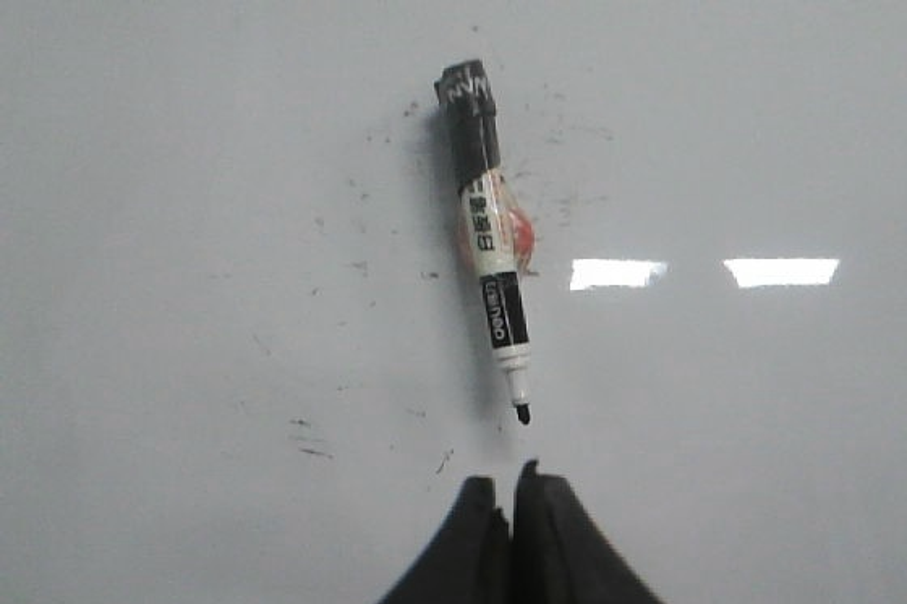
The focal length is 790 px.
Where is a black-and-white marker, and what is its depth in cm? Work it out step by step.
Pixel: (493, 238)
Edge pixels: (458, 64), (529, 408)
Span in the image = √((529 − 458)² + (408 − 64)²) = 351 px
Physical span ≈ 13.0 cm
Distance from the camera = focal length × physical span / span in the image = 790 × 13.0 / 351 = 29.3 cm
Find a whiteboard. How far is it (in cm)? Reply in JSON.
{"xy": [810, 486], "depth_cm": 32.0}
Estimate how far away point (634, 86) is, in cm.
31.7
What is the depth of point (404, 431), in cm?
32.0
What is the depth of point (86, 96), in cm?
31.9
